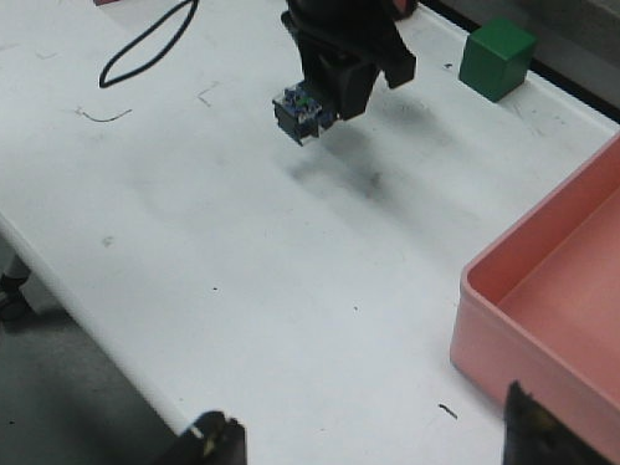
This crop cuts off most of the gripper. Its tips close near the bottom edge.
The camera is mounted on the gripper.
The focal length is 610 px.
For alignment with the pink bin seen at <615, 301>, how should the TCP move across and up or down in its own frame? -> right by 192 mm; down by 108 mm
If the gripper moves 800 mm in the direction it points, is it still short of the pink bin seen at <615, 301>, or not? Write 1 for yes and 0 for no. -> 0
